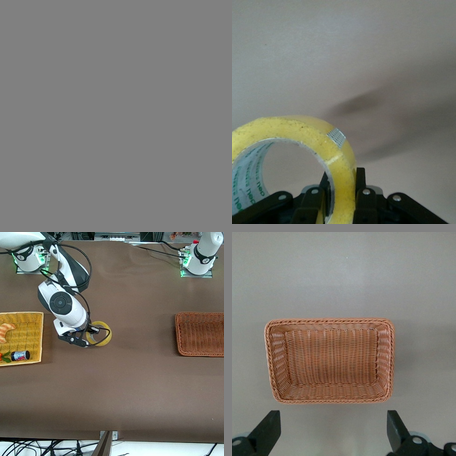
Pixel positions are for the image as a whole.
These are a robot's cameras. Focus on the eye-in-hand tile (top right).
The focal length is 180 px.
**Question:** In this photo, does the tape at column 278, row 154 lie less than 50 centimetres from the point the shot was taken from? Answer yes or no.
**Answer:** Yes.

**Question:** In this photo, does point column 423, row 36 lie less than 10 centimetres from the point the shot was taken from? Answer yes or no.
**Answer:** No.

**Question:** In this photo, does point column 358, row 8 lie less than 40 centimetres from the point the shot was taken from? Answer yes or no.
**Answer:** Yes.

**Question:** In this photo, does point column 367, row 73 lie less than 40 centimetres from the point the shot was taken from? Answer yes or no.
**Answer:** Yes.

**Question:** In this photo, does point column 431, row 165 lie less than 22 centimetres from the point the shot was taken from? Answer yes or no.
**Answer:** No.

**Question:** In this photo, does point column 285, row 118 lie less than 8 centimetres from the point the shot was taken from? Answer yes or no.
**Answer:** No.

